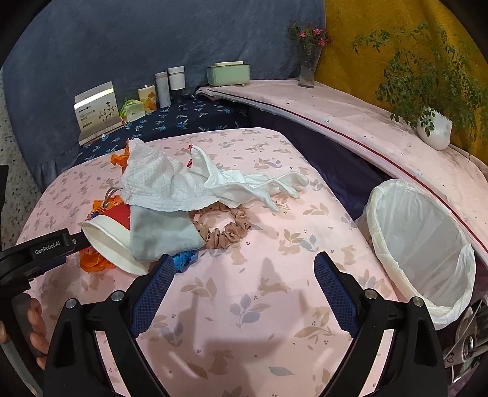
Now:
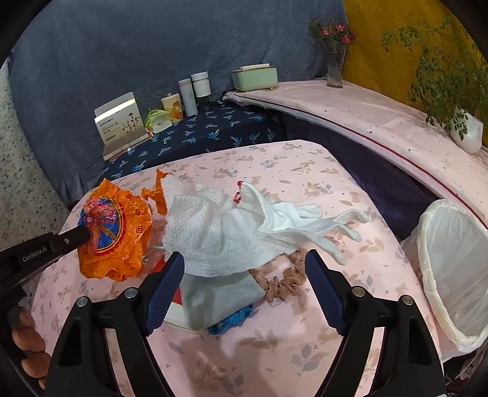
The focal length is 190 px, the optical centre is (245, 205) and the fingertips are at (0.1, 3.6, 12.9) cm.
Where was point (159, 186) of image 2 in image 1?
[126, 150]
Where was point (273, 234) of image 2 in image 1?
[216, 188]
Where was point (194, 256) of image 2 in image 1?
[144, 190]
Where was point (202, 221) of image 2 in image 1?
[156, 166]
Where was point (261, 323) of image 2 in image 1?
[202, 272]
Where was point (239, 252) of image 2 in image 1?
[186, 199]
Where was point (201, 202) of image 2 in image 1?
[158, 153]
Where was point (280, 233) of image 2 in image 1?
[221, 187]
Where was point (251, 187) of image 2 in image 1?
[200, 150]
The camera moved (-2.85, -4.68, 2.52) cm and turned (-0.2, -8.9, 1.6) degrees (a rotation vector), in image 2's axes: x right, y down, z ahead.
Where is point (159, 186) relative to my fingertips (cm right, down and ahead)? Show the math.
Match in image 1: (126, 150)
Lens distortion: too large to triangulate
Depth by eye ≈ 22.9 cm
Right of the camera ≈ -11.3 cm
Down from the camera ≈ -2.5 cm
From the fingertips = (right, down, depth) − fingertips = (-11.3, -2.5, 22.9) − (0.1, 3.6, 12.9) = (-11.4, -6.1, 10.0) cm
Between the fingers? no
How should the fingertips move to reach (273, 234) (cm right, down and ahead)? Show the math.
Match in image 1: (216, 188)
Lens distortion: small
With the camera's turn undone = (216, 188) rotated by (0.2, 8.9, -1.6) degrees = (245, 188)
Shift in y = 188 − 234 = -46 px
Pixels from centre = 188 − 205 = -17 px
Depth = (focal length × move down − pixels from centre × move ahead) / shift = (190 × (-4.68) − (-17) × 2.52) / (-46) = (-889.2 − (-42.84)) / (-46) = -846.36 / (-46) = 18.4 cm
Right of the camera = (x − centre x) × depth / focal length = (273 − 245) × 18.4 / 190 = 2.7 cm
Down from the camera = (y − centre y) × depth / focal length = (234 − 205) × 18.4 / 190 = 2.8 cm
From the fingertips = (right, down, depth) − fingertips = (2.7, 2.8, 18.4) − (0.1, 3.6, 12.9) = (2.6, -0.8, 5.5) cm
Between the fingers? no
